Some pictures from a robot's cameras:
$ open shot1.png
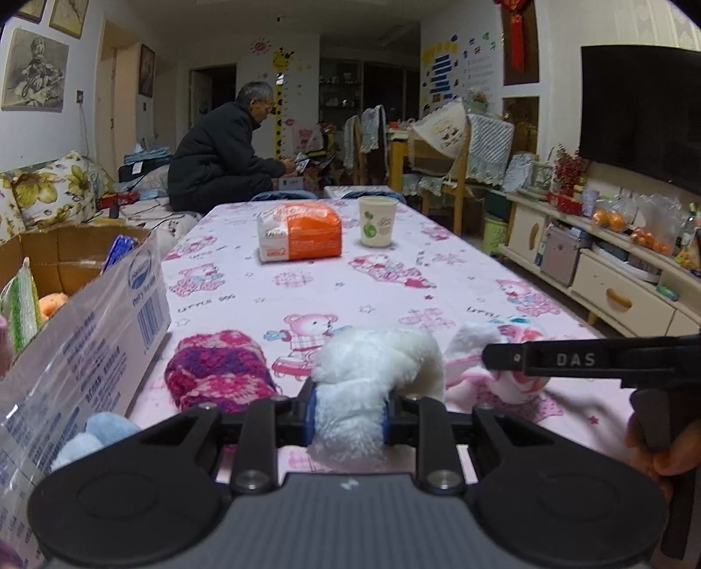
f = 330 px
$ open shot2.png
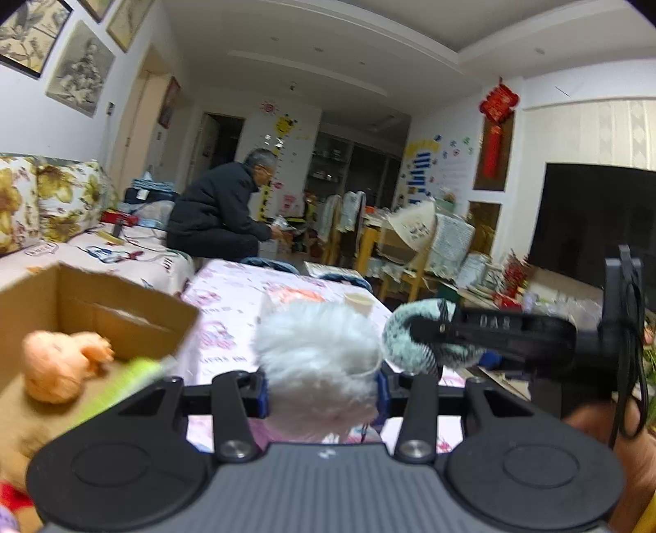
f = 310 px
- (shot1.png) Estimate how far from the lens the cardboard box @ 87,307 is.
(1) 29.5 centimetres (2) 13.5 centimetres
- 2
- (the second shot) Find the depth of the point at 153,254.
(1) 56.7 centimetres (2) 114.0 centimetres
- 2
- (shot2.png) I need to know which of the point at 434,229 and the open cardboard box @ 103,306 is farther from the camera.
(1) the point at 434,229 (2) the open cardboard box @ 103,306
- 1
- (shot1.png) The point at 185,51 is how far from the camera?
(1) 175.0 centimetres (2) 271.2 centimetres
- 2
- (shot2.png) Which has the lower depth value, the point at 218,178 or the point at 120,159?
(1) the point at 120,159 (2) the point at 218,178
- 2
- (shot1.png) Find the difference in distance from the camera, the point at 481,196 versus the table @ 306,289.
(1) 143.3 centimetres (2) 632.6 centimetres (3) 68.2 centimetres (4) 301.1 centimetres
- 1
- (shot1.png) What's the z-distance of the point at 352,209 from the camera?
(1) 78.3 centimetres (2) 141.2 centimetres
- 1
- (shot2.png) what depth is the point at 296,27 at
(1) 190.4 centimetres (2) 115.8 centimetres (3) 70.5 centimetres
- 1
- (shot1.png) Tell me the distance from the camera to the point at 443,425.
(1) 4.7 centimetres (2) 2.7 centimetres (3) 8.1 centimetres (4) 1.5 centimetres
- 3
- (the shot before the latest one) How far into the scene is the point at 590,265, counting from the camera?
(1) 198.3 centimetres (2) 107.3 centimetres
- 2
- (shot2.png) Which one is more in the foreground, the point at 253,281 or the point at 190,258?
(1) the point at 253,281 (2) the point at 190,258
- 1
